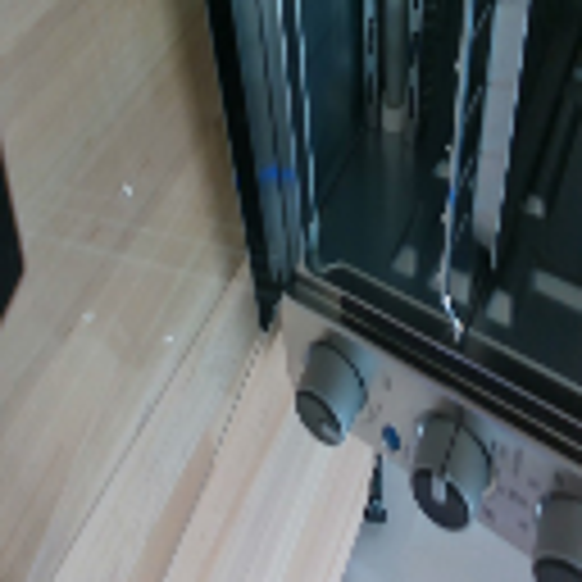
[request] Is the gap between the camera and the spot at pixel (x=143, y=556) smaller than 20 cm? Return a boolean.
[reply] False
[request] The spot at pixel (x=88, y=279) — depth?
[reply] ~20.4 cm
[request] Quick one: depth of the spot at pixel (x=425, y=75)?
[reply] ~30.8 cm
[request] Which one is more distant from the lens: the spot at pixel (x=279, y=265) or the spot at pixel (x=147, y=297)?
[reply] The spot at pixel (x=279, y=265)
